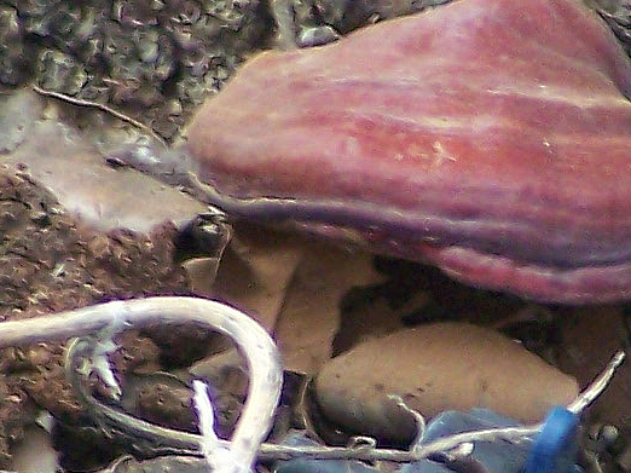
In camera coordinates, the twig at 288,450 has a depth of 25.4cm.
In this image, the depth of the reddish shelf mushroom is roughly 27.3cm.
